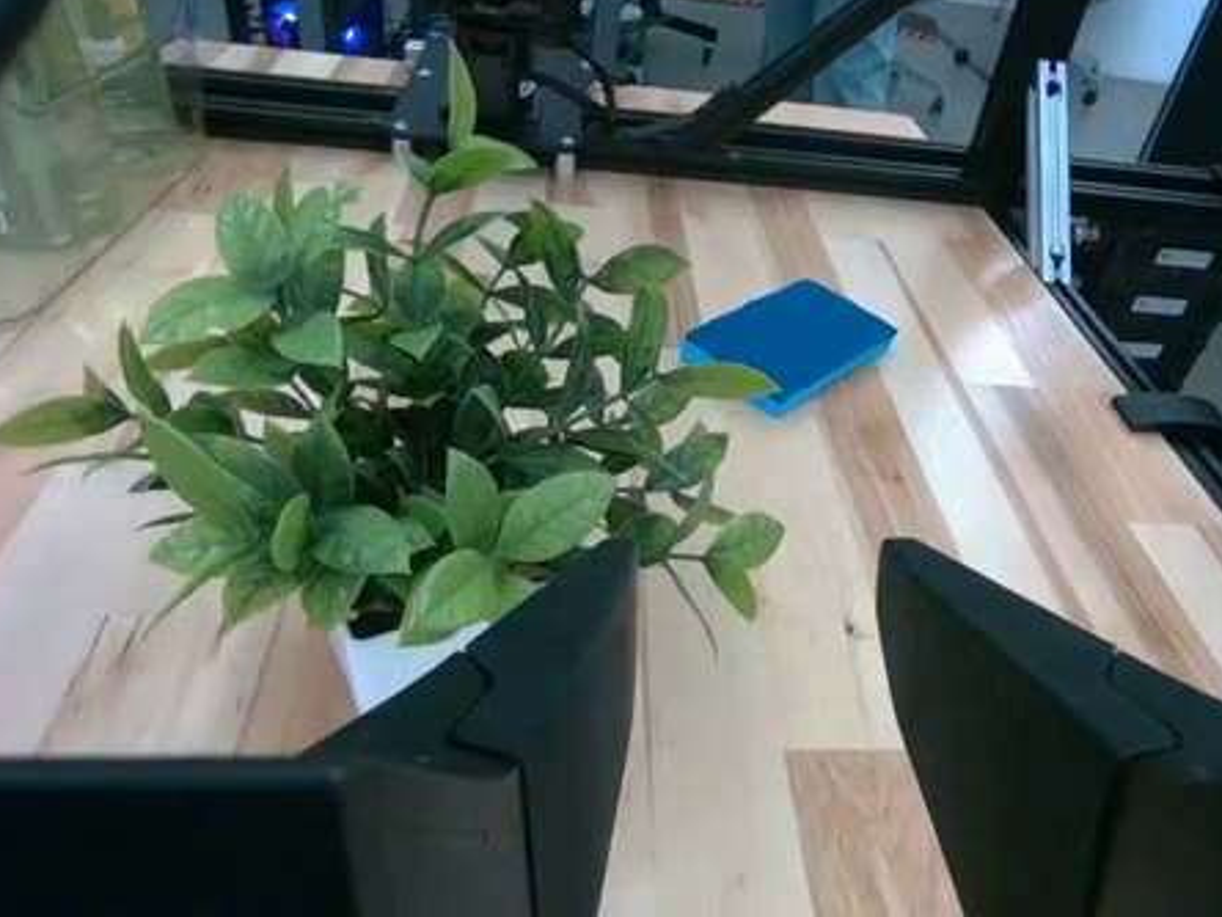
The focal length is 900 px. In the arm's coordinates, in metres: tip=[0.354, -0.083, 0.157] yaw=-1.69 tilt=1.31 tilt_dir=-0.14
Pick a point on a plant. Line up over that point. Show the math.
Plant: at (397, 475)
Where the gripper would land: below the picture
Error right in the picture ≈ -0.071 m
Error up in the picture ≈ 0.079 m
Picture right, in the arm's axes = (cos(yaw), sin(yaw)) = (cos(-1.69), sin(-1.69)) = (-0.119, -0.993)
Picture up, in the arm's axes = (-sin(yaw), cos(yaw)) = (0.993, -0.119)
Move = error right × picture right + error up × picture up = -0.071 × (-0.119, -0.993) + 0.079 × (0.993, -0.119) = (0.087, 0.061) m
Goal = tip + move = (0.354, -0.083) + (0.087, 0.061) = (0.441, -0.022) m
Length of the move = √(0.087² + 0.061²) = 0.106 m
Already lined up (within 0.02 m)? 0.106 ≥ 0.02, so no
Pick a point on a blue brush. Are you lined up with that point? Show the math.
Blue brush: at (802, 334)
Where the gripper would land: below the picture
Error right in the picture ≈ 0.061 m
Error up in the picture ≈ 0.322 m
Picture right, in the arm's axes = (cos(yaw), sin(yaw)) = (cos(-1.69), sin(-1.69)) = (-0.119, -0.993)
Picture up, in the arm's axes = (-sin(yaw), cos(yaw)) = (0.993, -0.119)
Move = error right × picture right + error up × picture up = 0.061 × (-0.119, -0.993) + 0.322 × (0.993, -0.119) = (0.312, -0.099) m
Goal = tip + move = (0.354, -0.083) + (0.312, -0.099) = (0.666, -0.182) m
Length of the move = √(0.312² + (-0.099)²) = 0.327 m
Lined up (within 0.02 m)? 0.327 ≥ 0.02, so no
